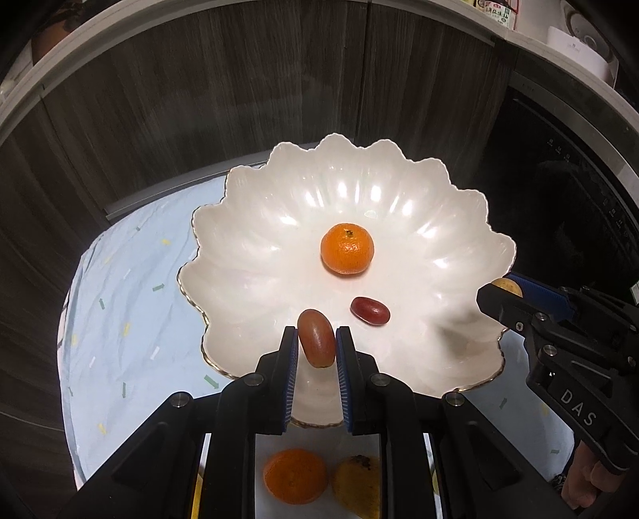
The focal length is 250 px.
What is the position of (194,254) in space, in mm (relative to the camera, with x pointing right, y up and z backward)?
(-133, 19, -245)

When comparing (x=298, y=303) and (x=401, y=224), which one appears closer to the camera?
(x=298, y=303)

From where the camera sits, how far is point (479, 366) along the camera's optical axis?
0.131 metres

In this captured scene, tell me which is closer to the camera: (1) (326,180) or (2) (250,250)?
(2) (250,250)

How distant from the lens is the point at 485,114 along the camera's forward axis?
1.449ft

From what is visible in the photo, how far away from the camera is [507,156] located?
45.0cm

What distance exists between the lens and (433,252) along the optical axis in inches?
9.33

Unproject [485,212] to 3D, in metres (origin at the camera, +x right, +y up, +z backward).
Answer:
(0.170, 0.059, -0.199)

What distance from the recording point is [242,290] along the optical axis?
0.202 metres

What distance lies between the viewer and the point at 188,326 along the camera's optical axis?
202mm

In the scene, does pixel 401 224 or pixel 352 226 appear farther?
pixel 401 224

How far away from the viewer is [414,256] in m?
0.238

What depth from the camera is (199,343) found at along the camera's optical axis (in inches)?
7.65

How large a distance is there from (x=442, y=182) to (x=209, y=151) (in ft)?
1.300

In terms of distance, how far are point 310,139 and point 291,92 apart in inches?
4.52

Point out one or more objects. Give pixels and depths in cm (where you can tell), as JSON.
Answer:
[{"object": "cloth", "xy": [120, 319], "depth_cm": 19.8}, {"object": "small red oval fruit", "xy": [370, 310], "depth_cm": 19.1}, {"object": "yellow fruit", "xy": [358, 483]}, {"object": "white scalloped plate", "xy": [280, 256], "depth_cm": 23.7}, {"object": "brownish-red oval fruit", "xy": [316, 337], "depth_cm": 11.3}, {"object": "mandarin", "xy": [346, 248], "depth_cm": 20.2}]

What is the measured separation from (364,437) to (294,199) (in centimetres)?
23.6

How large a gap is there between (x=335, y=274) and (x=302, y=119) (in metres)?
0.340
